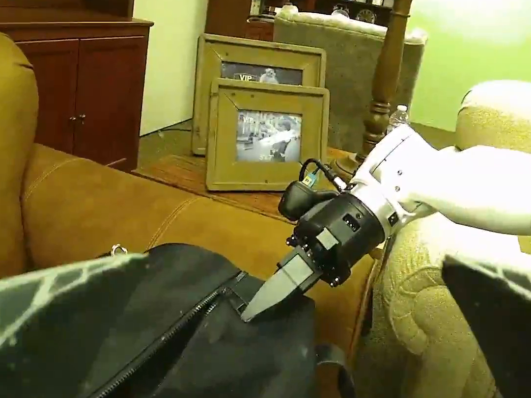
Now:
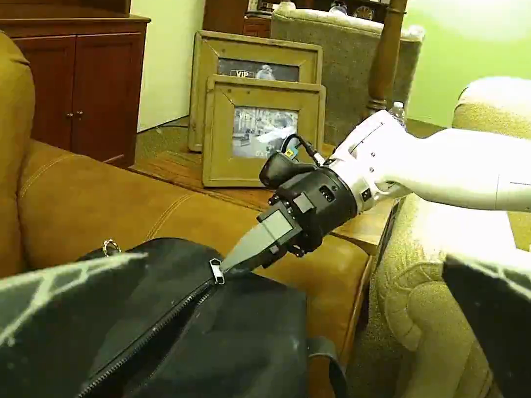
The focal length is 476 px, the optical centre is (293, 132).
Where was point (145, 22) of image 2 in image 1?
[148, 26]
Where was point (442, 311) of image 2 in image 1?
[448, 315]
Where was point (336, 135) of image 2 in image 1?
[339, 139]
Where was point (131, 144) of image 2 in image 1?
[134, 147]
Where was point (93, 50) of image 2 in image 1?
[96, 54]
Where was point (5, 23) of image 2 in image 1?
[8, 26]
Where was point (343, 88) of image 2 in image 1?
[346, 91]
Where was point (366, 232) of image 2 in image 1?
hidden
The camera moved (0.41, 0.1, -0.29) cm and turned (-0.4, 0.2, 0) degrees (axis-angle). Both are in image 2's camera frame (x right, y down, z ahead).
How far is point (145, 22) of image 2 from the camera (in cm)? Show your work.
Match in image 1: (148, 26)
Lens distortion: small
Corrected for the turn = (148, 26) rotated by (0.4, -0.2, 0) degrees = (146, 22)
Disparity in x = 146 - 145 = 1 px, too small to triangulate
Depth by eye ≈ 222.9 cm
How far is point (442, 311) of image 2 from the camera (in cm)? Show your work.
Match in image 1: (448, 315)
Lens distortion: small
Corrected for the turn = (448, 315) rotated by (0.4, -0.2, 0) degrees = (446, 311)
Disparity in x = 446 - 442 = 4 px, too small to triangulate
Depth by eye ≈ 87.3 cm
